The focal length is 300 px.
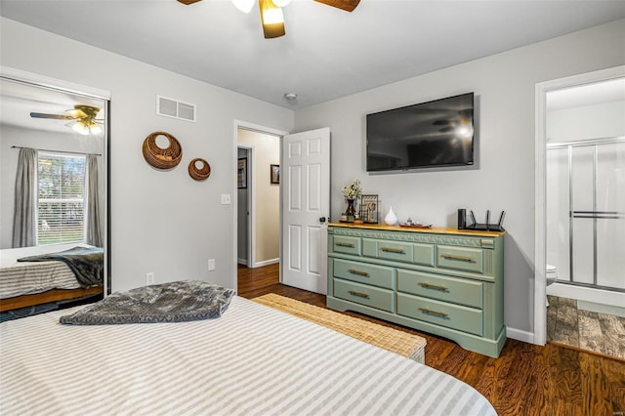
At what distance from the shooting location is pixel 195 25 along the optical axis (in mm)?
2256

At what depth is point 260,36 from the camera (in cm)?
240

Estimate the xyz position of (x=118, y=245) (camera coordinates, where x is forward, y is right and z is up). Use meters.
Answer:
(2.70, -1.74, -0.34)

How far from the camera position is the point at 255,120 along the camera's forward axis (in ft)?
12.6

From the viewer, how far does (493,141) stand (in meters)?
2.70

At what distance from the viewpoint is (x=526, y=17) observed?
6.98 ft

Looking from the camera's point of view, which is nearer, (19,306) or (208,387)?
(208,387)

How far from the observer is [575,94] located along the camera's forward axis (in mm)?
3289

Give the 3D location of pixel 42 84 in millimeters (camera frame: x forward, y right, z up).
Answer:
(2326, -2089, 956)

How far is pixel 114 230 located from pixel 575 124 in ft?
17.4

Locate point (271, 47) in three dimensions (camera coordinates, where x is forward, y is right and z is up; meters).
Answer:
(2.56, -0.35, 1.37)

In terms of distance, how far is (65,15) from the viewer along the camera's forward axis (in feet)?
7.02

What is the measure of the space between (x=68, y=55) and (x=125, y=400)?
280 cm

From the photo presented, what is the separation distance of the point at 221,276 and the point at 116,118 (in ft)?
6.30

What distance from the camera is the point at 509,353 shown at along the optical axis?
7.70 feet

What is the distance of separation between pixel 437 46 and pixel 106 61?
9.37 feet

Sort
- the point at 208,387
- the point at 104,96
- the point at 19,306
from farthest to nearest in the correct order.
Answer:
the point at 104,96
the point at 19,306
the point at 208,387

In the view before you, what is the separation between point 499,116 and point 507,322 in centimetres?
181

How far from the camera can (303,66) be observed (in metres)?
2.93

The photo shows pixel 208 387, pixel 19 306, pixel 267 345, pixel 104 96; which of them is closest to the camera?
pixel 208 387

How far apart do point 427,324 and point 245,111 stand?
10.1 feet

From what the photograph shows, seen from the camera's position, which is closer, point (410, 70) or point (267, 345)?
point (267, 345)

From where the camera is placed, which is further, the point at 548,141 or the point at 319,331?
the point at 548,141
